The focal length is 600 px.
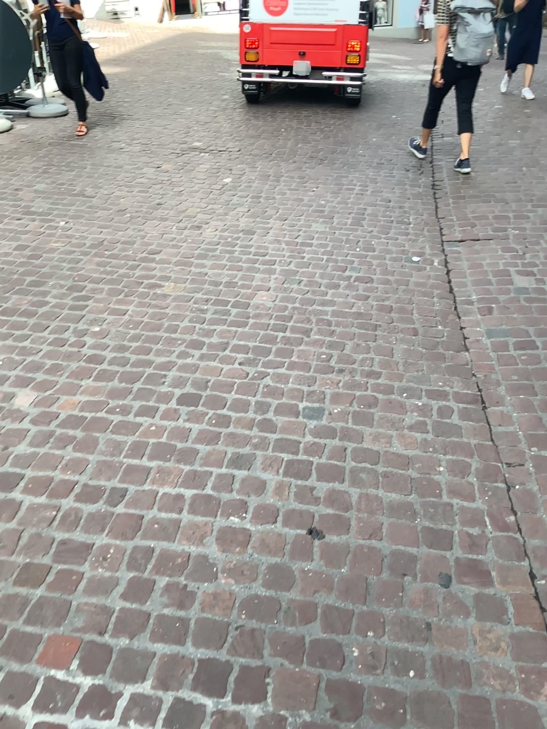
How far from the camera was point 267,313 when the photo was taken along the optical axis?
2.97 m

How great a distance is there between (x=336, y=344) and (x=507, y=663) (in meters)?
1.52

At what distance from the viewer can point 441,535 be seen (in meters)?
1.81

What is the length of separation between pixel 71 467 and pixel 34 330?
999mm

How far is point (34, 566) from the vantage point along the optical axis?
5.65ft

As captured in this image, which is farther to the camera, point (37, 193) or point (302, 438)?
point (37, 193)

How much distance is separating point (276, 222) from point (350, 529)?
261 cm

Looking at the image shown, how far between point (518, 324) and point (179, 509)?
1868 mm

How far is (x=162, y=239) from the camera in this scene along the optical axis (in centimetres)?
373

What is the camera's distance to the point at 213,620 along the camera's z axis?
1.58 metres

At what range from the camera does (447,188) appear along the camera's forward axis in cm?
468

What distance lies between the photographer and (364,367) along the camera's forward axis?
2.57 meters

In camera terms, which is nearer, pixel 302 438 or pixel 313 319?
pixel 302 438

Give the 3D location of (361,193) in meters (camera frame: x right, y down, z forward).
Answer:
(0.67, -1.22, 4.53)

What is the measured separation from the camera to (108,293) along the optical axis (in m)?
3.13

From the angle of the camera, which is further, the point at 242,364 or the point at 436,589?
the point at 242,364

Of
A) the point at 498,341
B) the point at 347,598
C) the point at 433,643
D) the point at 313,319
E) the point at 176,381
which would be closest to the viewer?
the point at 433,643

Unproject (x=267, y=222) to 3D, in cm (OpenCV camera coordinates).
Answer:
(-3, -89, 401)

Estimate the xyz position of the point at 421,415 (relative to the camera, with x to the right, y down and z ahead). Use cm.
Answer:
(57, 23, 230)

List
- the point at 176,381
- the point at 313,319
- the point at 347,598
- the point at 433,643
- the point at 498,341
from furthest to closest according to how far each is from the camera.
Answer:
the point at 313,319 → the point at 498,341 → the point at 176,381 → the point at 347,598 → the point at 433,643

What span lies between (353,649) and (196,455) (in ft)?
2.80

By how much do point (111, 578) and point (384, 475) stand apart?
92 centimetres

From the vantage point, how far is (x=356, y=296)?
3.13 metres
